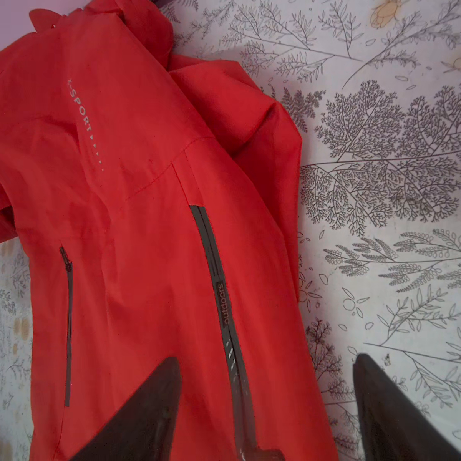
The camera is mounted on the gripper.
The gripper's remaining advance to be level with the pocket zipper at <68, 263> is 22.4 centimeters.
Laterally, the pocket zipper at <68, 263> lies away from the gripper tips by 26.6 centimeters left.
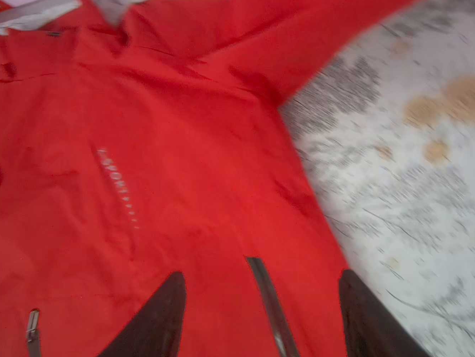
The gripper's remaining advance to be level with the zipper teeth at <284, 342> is 6.8 centimeters.
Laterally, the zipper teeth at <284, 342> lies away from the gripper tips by 2.2 centimeters right.
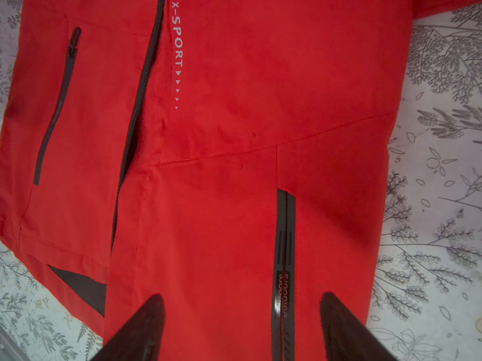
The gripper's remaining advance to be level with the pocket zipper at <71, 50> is 24.7 centimeters.
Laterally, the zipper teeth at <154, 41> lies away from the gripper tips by 8.7 centimeters left.
